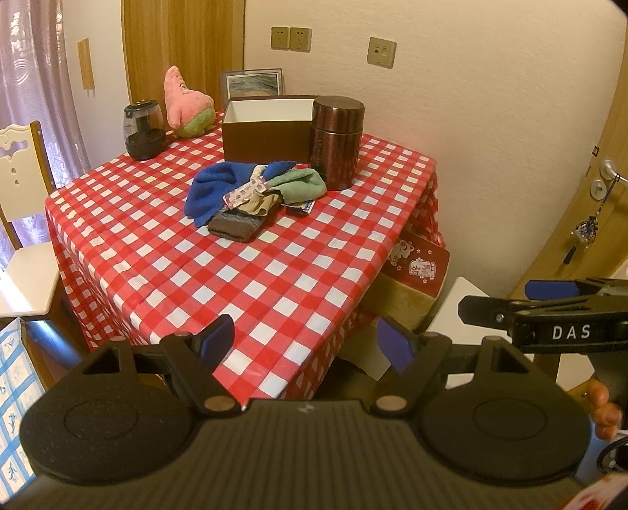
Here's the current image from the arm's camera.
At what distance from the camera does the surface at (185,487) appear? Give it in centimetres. ~3.4 cm
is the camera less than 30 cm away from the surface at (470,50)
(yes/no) no
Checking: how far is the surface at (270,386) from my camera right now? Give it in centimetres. ~32.5 cm
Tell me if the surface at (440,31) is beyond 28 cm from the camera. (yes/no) yes
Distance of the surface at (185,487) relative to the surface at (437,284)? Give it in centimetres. ~84.9 cm
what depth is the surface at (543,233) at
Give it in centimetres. ~72.2 cm
